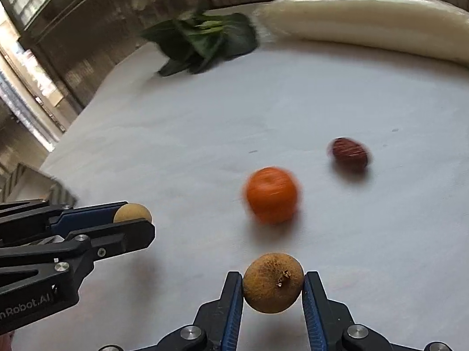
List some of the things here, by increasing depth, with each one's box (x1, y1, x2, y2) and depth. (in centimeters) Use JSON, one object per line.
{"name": "dried red date", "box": [329, 137, 370, 171], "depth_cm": 16.4}
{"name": "green leafy vegetable", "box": [141, 10, 258, 76], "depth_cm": 29.1}

